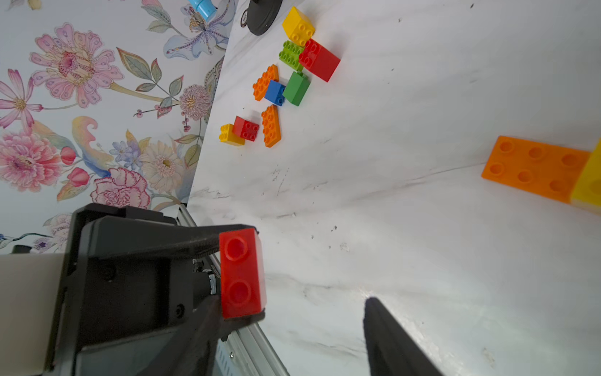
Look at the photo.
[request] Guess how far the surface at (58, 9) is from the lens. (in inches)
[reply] 17.8 inches
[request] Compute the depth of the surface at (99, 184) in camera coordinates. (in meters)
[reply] 0.589 meters
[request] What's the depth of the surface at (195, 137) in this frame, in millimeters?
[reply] 689 millimeters
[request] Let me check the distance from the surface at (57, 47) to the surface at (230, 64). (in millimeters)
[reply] 350 millimeters
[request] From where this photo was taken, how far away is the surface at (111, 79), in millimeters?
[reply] 536 millimeters
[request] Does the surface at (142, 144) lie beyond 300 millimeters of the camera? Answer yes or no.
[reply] yes
